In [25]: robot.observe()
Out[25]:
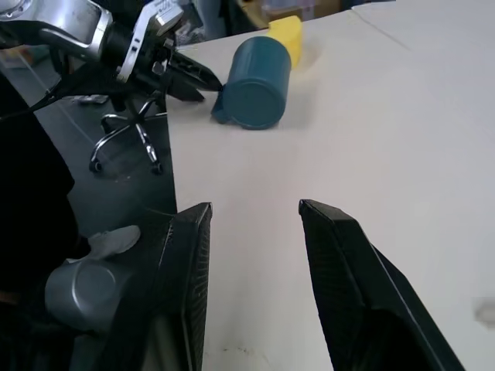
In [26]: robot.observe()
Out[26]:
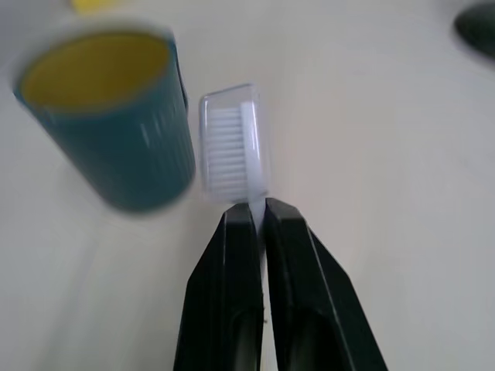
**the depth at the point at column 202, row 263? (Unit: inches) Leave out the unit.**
2.7

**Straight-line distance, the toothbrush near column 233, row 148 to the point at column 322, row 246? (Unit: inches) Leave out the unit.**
1.8

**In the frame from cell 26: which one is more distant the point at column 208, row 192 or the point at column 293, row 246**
point at column 208, row 192

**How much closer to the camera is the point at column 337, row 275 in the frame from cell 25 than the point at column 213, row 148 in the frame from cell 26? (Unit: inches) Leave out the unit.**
1.4

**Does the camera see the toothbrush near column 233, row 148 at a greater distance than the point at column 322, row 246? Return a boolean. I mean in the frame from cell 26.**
True

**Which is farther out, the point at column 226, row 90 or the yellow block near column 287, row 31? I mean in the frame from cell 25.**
yellow block near column 287, row 31

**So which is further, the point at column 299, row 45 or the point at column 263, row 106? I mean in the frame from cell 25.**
point at column 299, row 45

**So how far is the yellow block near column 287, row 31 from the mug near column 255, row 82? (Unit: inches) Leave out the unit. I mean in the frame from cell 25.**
6.9

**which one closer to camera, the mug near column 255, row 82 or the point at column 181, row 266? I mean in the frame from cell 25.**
point at column 181, row 266

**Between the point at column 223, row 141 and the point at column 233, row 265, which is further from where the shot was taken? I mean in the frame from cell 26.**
point at column 223, row 141

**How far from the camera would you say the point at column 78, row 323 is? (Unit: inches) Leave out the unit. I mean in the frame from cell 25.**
14.5

